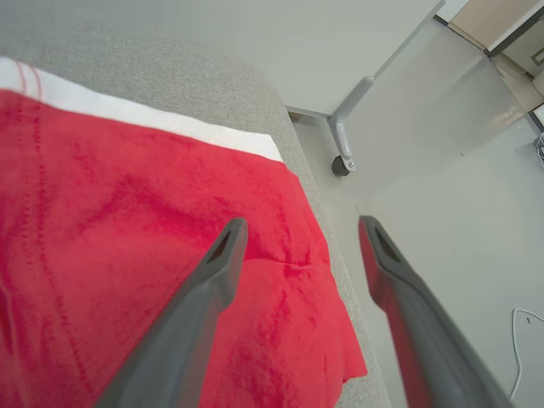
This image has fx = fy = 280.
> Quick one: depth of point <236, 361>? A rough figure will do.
0.15 metres
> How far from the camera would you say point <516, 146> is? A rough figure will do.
2.17 metres
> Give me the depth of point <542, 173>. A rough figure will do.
2.15 metres
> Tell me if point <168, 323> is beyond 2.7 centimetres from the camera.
Yes
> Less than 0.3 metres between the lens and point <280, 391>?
Yes
